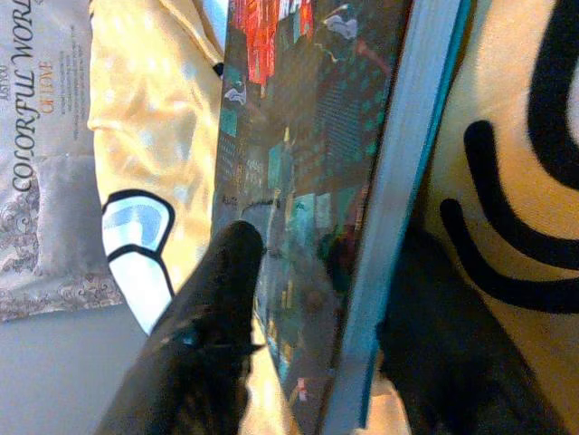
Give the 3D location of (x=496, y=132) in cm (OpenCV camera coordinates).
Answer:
(3.8, -1.5, 6.7)

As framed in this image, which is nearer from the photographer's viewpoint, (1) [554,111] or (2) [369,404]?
(1) [554,111]

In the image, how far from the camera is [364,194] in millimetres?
73

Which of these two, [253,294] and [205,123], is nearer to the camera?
[253,294]

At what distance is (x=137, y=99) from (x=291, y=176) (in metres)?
0.17

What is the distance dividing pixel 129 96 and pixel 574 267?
0.808ft

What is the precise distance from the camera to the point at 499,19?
0.06 m

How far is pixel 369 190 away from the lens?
72 millimetres

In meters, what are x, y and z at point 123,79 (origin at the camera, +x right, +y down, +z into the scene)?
(-0.111, -0.090, 0.242)

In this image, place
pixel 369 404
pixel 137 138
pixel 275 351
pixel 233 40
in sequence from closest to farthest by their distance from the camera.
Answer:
pixel 369 404
pixel 275 351
pixel 233 40
pixel 137 138

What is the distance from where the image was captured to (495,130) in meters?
0.07

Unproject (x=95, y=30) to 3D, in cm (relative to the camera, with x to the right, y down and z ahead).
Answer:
(-14.3, -13.6, 26.7)

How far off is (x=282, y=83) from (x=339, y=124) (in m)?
0.05

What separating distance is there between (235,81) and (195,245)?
0.10m

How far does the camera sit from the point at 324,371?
0.09m

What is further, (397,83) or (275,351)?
(275,351)

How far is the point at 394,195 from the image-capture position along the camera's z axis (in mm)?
72

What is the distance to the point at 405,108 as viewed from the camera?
66mm

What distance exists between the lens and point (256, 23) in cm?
14.6

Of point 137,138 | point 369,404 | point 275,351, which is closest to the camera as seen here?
point 369,404

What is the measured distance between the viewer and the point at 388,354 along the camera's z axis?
0.08 m

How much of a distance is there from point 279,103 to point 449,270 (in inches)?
3.04

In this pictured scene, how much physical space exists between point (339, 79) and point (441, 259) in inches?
1.74
